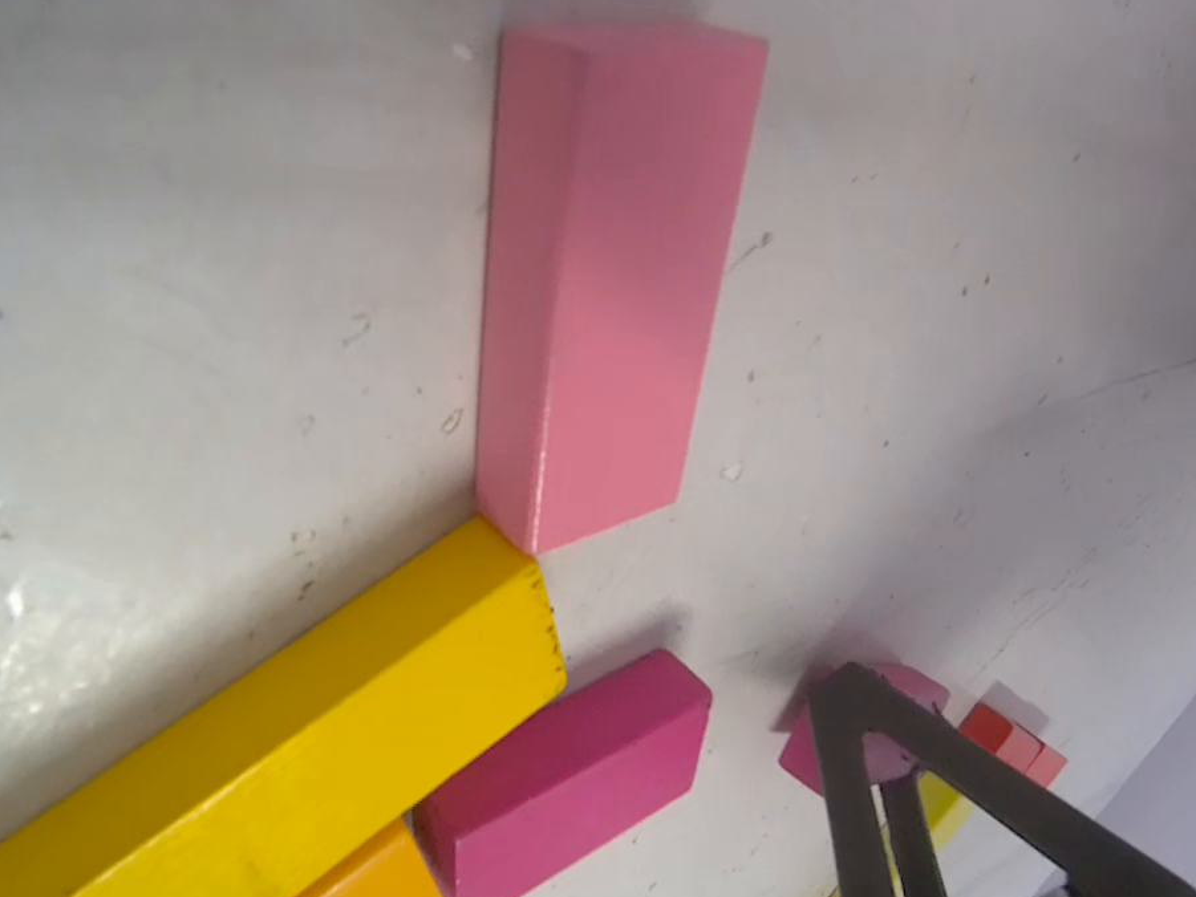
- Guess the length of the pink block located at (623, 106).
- 2.4 inches
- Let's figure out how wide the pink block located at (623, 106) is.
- 1.2 inches
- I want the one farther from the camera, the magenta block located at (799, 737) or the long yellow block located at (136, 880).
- the magenta block
